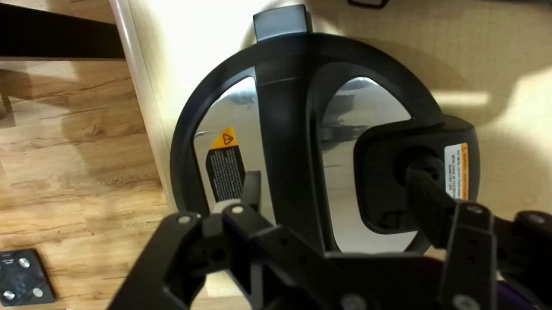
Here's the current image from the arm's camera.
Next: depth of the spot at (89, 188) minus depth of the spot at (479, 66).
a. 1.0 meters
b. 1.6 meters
a
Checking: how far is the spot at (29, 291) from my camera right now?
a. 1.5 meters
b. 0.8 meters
a
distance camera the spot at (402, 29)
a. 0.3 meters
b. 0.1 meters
a
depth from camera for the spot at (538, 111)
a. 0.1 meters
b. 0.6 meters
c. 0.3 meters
c
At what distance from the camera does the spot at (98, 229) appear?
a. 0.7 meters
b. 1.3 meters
b
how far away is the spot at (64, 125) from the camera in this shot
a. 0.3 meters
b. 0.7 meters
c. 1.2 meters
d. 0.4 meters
c
